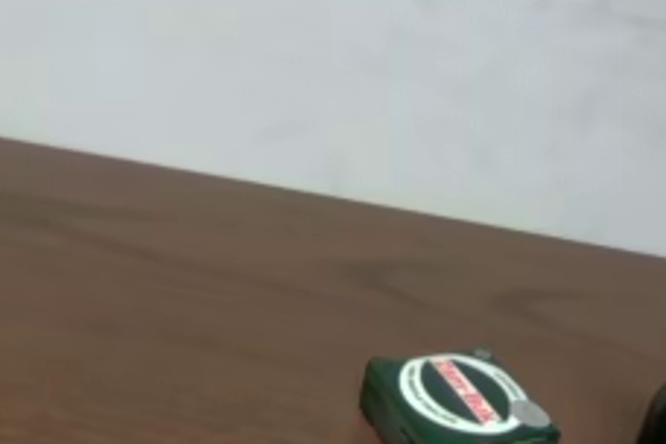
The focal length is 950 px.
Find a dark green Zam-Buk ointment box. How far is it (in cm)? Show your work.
Location: (451, 407)
Endpoints: (370, 422), (542, 412)
Apparent span = √((542 - 370)² + (422 - 412)²) = 172 px
Physical span ≈ 7.2 cm
Depth = focal length · physical span / apparent span = 950 · 7.2 / 172 = 39.8 cm
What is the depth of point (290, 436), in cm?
40.1
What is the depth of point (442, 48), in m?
0.56
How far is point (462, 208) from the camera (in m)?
0.61
